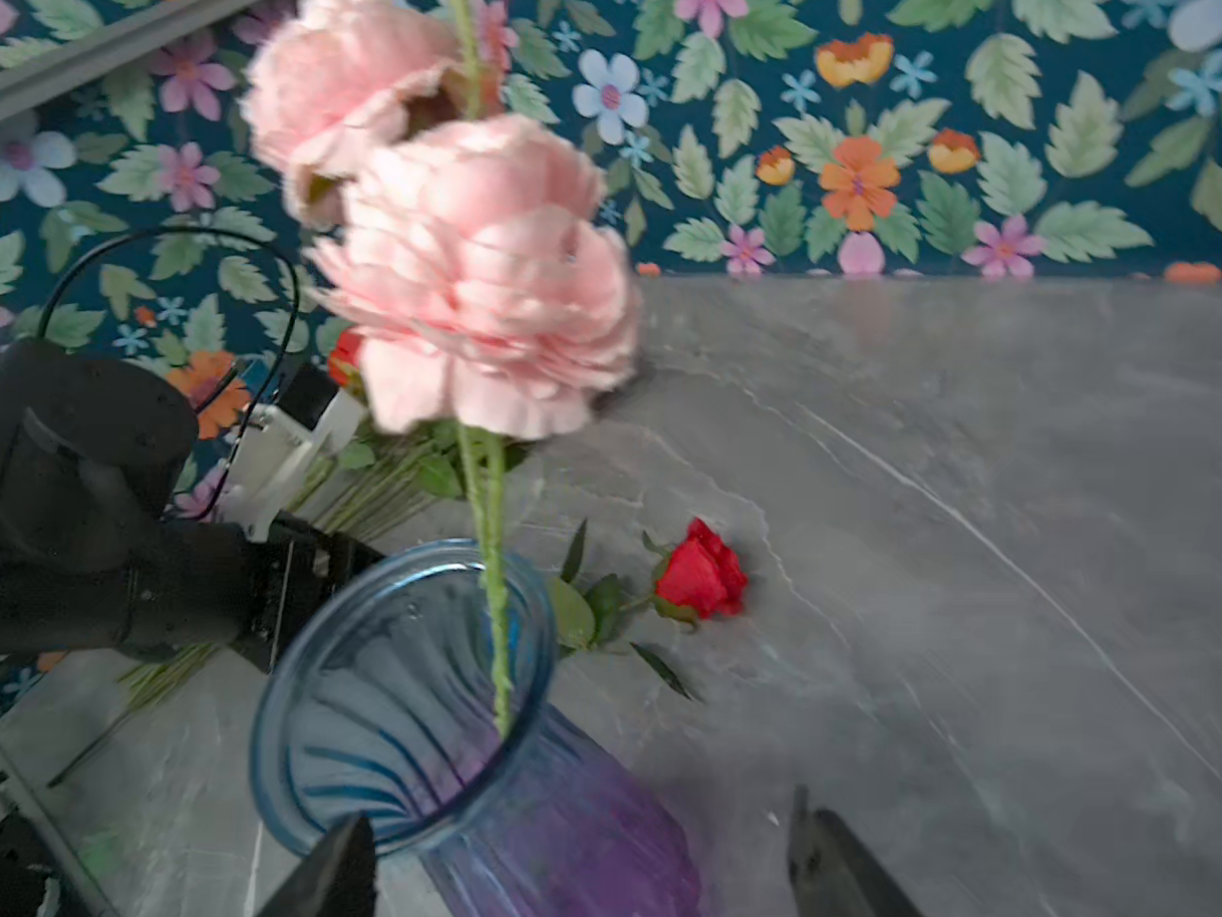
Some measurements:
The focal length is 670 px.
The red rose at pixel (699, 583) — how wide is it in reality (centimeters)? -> 5.0 centimeters.
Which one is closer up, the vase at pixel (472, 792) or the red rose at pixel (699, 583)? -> The vase.
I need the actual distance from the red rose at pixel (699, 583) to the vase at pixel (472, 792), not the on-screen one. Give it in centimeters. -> 26.8 centimeters.
